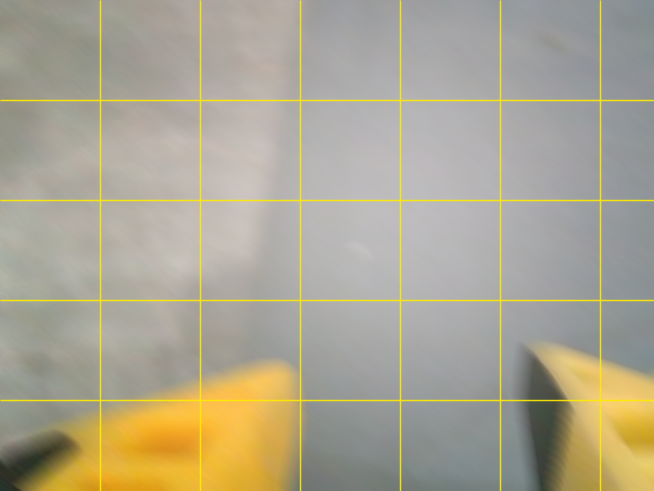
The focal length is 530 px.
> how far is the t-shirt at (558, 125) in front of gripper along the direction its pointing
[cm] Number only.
16.9
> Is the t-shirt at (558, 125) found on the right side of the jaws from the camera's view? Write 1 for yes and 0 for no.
1
